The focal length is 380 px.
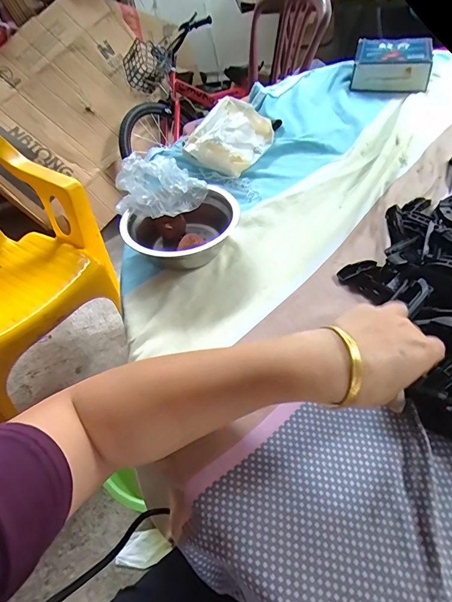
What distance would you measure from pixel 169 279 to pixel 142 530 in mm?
838

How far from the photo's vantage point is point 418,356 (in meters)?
0.26

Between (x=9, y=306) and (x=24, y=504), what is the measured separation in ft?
3.51

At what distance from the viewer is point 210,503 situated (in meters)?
0.28

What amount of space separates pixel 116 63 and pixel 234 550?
7.329 feet

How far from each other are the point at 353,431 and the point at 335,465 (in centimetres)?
3.4

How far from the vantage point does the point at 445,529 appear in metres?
0.27

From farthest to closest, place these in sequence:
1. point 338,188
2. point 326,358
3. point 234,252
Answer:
point 338,188 > point 234,252 > point 326,358

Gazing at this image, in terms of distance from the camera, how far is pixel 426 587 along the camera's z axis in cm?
24.3

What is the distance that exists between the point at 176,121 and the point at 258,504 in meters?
2.15

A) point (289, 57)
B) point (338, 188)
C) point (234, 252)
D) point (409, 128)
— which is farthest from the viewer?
point (289, 57)

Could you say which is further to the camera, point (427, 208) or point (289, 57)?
point (289, 57)

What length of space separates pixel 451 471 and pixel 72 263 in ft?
3.70

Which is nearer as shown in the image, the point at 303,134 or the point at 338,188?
the point at 338,188

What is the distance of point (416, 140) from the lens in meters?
0.62

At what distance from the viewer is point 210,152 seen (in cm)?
56.8

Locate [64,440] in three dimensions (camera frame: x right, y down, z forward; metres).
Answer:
(-0.125, 0.107, 0.297)

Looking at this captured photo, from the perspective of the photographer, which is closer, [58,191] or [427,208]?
[427,208]

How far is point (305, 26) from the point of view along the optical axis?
1.44 metres

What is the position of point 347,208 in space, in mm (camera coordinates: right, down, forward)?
(153, -116, 484)

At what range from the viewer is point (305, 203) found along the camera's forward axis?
524mm

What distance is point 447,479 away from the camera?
0.935 feet

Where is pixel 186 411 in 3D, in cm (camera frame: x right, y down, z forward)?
(-2.8, 7.9, 27.4)
